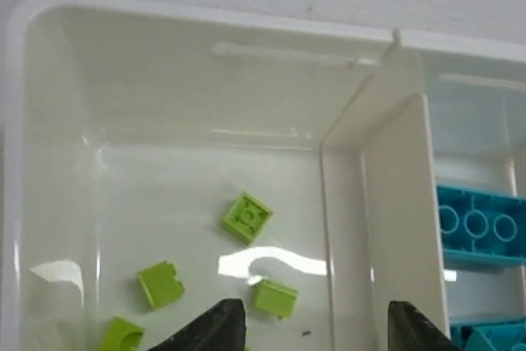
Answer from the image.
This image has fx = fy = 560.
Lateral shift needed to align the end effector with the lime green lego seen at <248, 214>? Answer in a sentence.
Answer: The lateral move that lines the hand up with the lime green lego seen at <248, 214> is 0.036 m to the left.
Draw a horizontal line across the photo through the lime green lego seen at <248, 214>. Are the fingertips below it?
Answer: Yes.
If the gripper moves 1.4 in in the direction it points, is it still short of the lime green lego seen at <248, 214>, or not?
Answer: yes
